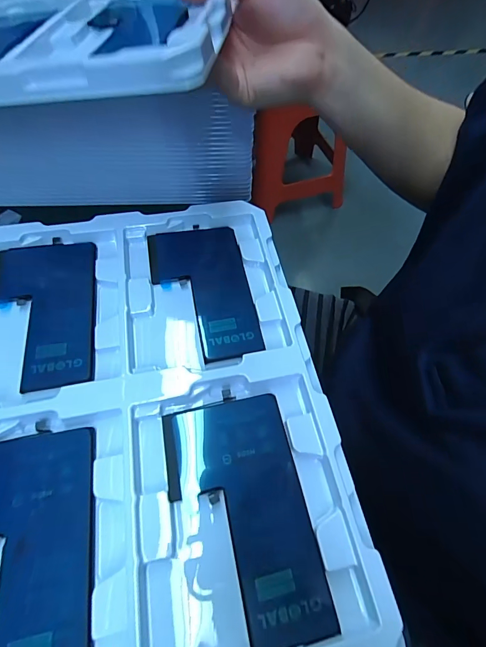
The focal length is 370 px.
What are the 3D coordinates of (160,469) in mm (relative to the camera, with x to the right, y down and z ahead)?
(-43, 76, 202)

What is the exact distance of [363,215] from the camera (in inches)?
54.07

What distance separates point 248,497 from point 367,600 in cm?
6.6

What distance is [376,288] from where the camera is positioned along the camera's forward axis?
1.392 meters

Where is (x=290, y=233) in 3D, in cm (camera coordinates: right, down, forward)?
(18.5, -34.8, 140.1)

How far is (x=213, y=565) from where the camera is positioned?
0.180 m

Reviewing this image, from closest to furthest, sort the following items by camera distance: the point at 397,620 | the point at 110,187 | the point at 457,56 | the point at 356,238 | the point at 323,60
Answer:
the point at 397,620, the point at 323,60, the point at 110,187, the point at 356,238, the point at 457,56

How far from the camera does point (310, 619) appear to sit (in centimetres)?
17.1

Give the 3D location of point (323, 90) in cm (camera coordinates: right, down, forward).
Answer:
(5.8, -16.9, 25.6)

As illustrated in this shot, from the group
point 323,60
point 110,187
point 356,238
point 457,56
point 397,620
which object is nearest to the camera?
point 397,620

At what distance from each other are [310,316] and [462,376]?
0.998ft

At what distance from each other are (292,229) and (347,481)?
128.4 cm

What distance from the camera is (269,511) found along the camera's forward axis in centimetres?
19.1

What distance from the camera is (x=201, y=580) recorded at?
0.177 metres

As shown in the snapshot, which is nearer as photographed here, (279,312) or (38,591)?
(38,591)

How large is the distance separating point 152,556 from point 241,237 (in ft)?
0.669

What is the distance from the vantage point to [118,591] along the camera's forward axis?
17.3cm

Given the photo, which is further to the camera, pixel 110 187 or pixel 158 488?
pixel 110 187

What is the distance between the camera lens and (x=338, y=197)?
1.339m

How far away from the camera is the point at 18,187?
0.399 metres

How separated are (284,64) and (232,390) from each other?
22.1 cm

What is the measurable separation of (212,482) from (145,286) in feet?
0.432
